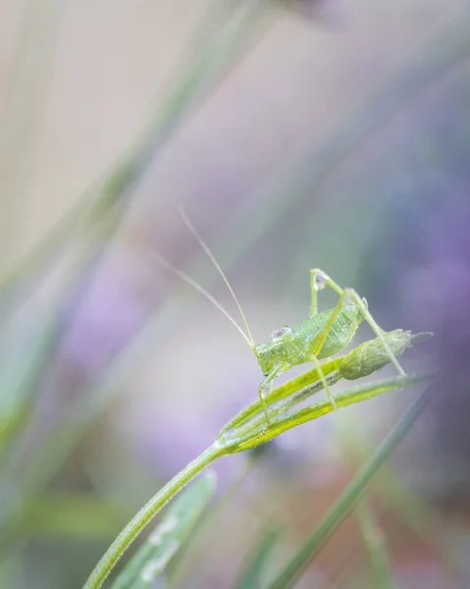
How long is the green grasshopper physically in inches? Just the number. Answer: 0.9
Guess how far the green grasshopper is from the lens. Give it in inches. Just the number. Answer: 3.4
